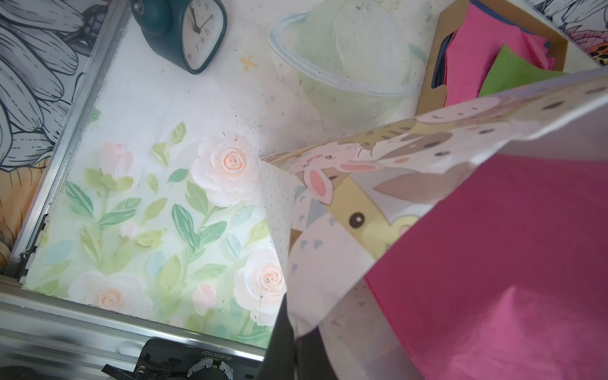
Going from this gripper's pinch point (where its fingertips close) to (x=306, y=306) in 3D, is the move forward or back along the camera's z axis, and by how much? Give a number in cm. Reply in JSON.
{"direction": "back", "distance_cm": 2.3}

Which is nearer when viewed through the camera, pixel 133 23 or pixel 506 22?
pixel 133 23

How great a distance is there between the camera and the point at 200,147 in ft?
0.96

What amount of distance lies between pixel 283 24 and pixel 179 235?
31.6 centimetres

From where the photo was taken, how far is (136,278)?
283 millimetres

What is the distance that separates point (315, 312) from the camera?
0.227 ft

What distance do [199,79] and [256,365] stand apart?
397 millimetres

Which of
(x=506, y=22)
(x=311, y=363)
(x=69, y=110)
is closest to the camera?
(x=311, y=363)

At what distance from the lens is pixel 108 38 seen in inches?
10.40

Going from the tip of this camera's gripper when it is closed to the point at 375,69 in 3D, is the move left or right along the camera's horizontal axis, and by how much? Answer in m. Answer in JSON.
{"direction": "right", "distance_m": 0.126}

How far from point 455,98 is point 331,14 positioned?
22.1 cm

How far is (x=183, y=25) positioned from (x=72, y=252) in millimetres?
289

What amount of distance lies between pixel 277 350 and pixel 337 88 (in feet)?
1.09

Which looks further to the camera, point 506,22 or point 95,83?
point 506,22

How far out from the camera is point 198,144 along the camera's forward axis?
0.29 metres

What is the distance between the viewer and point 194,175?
0.961 feet

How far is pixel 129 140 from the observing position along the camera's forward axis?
0.27 metres

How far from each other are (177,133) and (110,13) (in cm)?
15.4

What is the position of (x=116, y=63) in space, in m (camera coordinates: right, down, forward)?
(-0.227, -0.141, 0.267)

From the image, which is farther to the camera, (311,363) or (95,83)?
(95,83)

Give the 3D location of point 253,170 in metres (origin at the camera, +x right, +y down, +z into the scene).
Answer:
(-0.064, -0.018, 0.310)

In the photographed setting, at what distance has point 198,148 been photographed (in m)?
0.29

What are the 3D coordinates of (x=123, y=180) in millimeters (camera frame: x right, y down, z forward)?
(-224, -5, 275)

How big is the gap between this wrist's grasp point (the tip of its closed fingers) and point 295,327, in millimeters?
25

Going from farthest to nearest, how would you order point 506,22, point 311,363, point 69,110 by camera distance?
point 506,22 → point 69,110 → point 311,363

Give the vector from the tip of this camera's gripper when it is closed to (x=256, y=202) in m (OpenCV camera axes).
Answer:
(-0.060, -0.025, 0.217)

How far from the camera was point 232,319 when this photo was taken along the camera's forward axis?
1.028 ft
